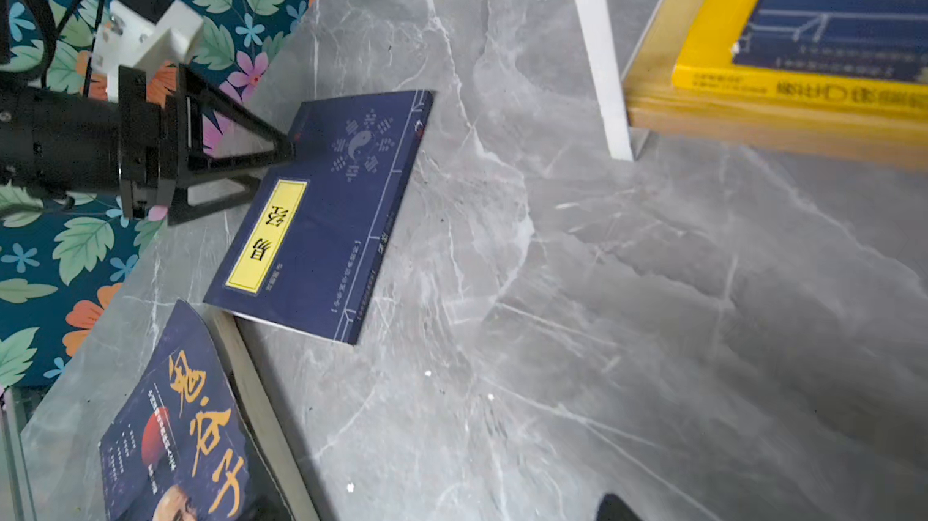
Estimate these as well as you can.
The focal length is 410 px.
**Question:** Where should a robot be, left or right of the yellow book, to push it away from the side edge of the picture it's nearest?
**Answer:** right

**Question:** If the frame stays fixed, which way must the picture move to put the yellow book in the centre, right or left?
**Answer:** left

